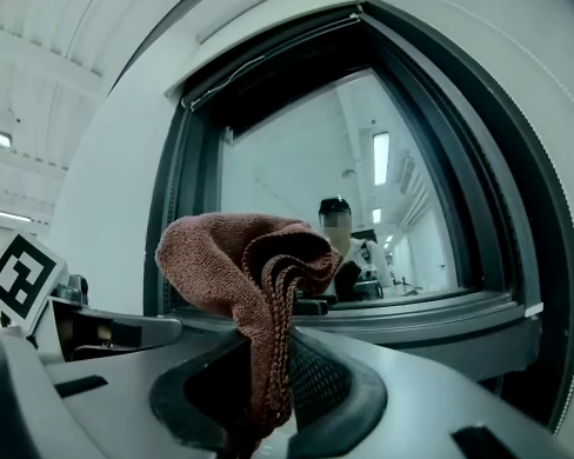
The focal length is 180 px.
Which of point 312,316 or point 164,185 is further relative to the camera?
point 164,185

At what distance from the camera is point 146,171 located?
1.408 ft

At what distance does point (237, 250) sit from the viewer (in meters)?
0.095

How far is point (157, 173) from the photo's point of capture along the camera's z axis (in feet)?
1.509

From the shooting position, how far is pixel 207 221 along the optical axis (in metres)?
0.092

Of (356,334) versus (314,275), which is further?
(356,334)

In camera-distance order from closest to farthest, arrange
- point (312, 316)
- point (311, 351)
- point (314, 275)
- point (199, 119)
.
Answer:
point (311, 351), point (314, 275), point (312, 316), point (199, 119)

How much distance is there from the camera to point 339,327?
218 millimetres

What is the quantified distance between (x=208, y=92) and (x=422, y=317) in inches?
32.39

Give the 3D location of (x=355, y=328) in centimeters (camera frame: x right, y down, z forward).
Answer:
(9.3, 13.0, 20.8)

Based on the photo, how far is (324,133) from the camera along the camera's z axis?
6.810ft

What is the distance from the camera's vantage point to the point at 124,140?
0.366 meters

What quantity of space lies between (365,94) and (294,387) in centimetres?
220.8

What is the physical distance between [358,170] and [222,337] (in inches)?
119.21

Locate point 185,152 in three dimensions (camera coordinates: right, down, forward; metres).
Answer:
(-0.338, -0.266, 0.526)

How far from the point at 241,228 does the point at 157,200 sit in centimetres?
49.8

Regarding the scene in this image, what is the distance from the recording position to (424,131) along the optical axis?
0.319 metres

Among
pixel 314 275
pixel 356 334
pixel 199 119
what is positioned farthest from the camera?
pixel 199 119

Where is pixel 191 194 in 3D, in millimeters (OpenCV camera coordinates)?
(-304, -115, 520)

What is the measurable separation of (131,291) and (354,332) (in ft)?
1.583

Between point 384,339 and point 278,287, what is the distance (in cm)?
18.9

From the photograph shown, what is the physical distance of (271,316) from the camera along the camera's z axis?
0.085m

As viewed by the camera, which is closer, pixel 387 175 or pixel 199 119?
pixel 199 119
